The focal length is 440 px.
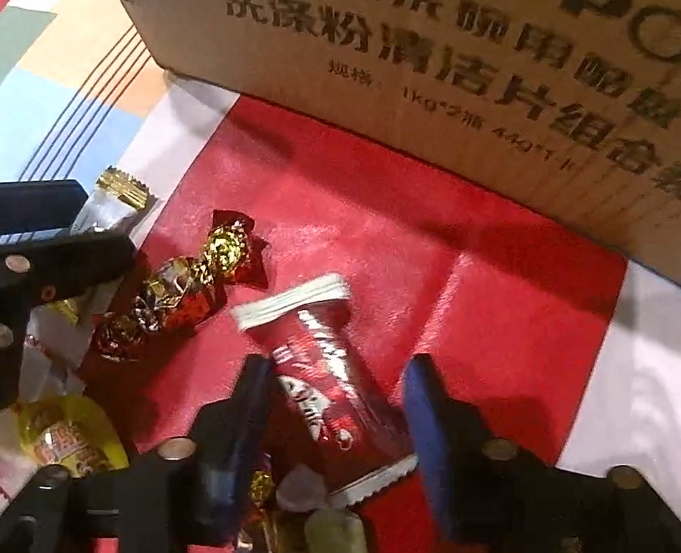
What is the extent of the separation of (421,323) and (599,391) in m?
0.068

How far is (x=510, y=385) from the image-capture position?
0.130 meters

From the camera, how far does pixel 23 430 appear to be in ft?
0.363

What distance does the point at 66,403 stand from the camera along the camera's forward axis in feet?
0.391

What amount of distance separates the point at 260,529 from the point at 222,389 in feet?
0.151

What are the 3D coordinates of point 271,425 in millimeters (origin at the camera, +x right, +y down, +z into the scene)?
(-21, 46, 129)

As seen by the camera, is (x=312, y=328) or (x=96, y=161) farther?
(x=96, y=161)

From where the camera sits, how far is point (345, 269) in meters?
0.140

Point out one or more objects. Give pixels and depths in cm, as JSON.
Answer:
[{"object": "shiny candy wrappers", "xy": [187, 291], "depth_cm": 12.4}, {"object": "red cloth", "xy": [402, 220], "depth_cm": 14.3}]

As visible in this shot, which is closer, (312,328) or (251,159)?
(312,328)

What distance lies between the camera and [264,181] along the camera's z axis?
148mm

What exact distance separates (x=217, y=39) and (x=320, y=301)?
0.289 feet

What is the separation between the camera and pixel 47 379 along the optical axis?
0.434ft

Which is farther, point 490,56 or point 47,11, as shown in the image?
point 47,11

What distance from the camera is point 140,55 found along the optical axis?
0.542 feet

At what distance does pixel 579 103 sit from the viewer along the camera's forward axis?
3.18 inches

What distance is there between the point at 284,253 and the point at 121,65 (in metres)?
0.121

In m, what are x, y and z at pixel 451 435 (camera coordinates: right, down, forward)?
(0.022, 0.032, 0.083)
